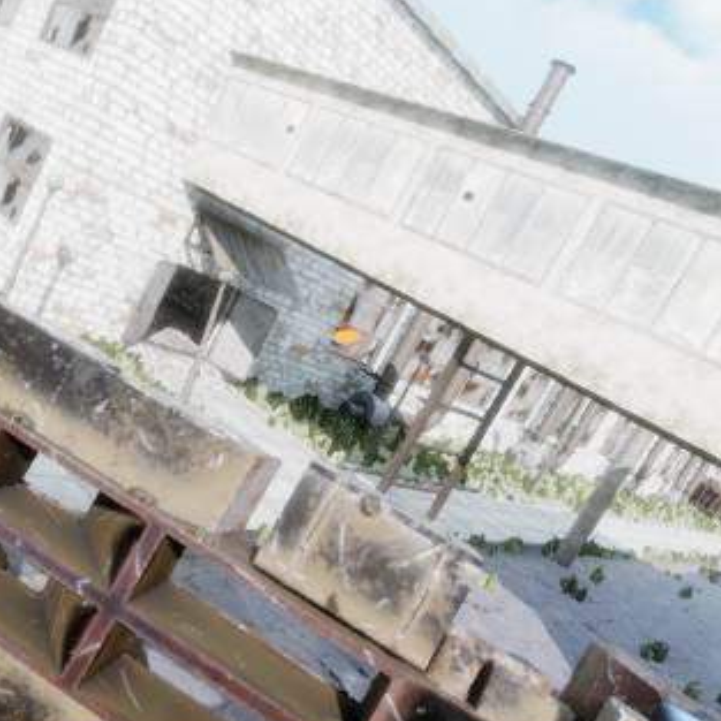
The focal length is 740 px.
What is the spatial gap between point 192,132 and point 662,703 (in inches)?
600

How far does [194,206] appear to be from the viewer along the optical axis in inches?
696

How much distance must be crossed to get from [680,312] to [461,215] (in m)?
23.5

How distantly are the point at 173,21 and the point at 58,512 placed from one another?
41.6 ft

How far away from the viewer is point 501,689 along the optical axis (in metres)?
5.05

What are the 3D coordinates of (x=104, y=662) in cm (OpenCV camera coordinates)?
(-194, 228, 534)

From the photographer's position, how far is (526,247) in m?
27.5

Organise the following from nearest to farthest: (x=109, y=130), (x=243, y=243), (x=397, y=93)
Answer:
(x=109, y=130) < (x=243, y=243) < (x=397, y=93)

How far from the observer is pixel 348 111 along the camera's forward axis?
1446 centimetres

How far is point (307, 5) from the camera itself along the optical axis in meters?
17.5

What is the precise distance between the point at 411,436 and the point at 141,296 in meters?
7.80

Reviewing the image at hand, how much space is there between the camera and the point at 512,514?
79.1 ft

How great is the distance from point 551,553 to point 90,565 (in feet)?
61.0

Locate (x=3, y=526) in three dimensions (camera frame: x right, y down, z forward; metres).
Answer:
(-2.61, 1.21, 5.09)

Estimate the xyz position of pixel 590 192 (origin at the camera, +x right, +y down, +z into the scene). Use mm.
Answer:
(3322, -2463, 11358)

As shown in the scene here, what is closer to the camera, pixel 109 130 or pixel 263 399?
pixel 109 130

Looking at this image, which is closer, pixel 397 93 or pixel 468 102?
pixel 397 93

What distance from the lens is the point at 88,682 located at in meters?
5.11

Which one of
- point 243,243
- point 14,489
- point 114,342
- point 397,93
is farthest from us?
point 397,93

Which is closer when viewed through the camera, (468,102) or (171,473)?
(171,473)

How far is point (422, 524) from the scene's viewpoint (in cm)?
523

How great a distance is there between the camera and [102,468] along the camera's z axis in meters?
5.32

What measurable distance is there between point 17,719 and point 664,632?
18.7 meters
